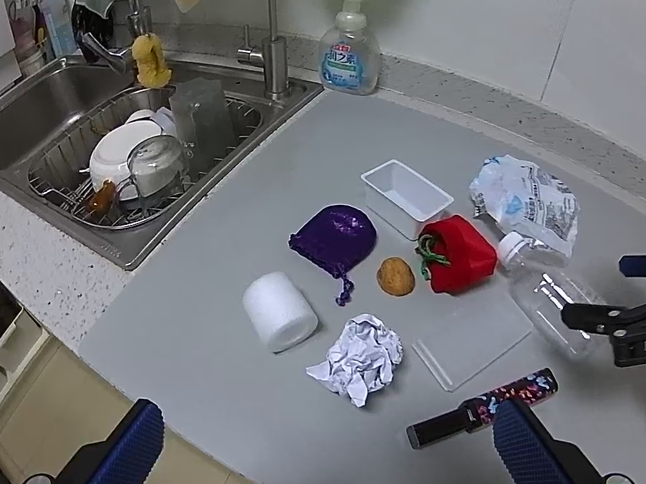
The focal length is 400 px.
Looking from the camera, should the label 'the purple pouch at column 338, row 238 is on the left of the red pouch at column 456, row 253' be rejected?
no

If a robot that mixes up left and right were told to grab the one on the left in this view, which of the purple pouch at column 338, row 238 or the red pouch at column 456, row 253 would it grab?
the red pouch

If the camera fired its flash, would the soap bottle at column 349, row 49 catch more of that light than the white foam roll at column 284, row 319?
no

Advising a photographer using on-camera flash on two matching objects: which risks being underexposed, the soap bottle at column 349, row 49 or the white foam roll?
the soap bottle

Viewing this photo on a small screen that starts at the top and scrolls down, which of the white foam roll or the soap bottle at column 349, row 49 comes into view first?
the soap bottle

